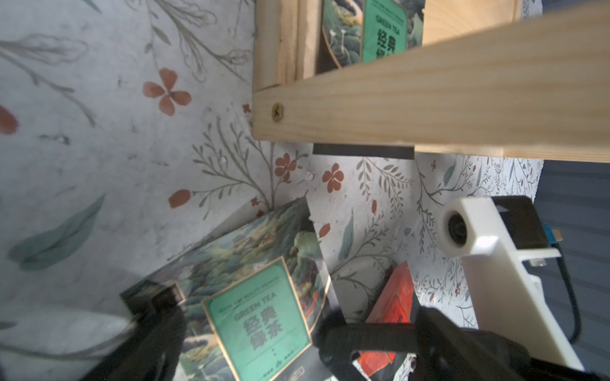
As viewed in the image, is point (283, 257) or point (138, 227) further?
point (283, 257)

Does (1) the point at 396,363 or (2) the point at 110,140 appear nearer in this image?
(2) the point at 110,140

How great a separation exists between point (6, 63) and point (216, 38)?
59mm

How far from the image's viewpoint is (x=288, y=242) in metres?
0.13

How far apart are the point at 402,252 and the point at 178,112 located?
19.4 cm

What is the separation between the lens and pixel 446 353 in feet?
0.26

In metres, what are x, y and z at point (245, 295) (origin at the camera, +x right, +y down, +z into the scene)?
(-0.028, 0.046, 0.116)

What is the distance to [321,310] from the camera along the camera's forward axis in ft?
0.50

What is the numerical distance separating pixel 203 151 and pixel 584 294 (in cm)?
79.4

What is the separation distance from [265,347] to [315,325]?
0.114 ft

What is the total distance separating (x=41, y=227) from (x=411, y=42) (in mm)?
170

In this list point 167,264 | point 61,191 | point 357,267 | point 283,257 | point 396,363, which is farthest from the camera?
point 396,363

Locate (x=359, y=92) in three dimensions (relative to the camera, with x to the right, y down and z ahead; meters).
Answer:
(0.014, -0.025, 0.065)

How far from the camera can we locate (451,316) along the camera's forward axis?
0.32 m

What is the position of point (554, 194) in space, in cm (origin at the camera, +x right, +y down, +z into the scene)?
(60.4, 0.9, 62.0)

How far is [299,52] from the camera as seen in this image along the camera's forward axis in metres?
0.10

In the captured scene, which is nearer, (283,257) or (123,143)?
(123,143)

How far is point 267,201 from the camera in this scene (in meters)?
0.12

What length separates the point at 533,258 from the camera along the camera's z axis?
15.4cm

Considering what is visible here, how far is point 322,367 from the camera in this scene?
161 millimetres

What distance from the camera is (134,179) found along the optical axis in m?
0.08

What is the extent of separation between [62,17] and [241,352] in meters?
0.14

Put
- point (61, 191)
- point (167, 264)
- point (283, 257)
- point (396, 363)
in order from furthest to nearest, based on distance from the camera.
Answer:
point (396, 363) → point (283, 257) → point (167, 264) → point (61, 191)
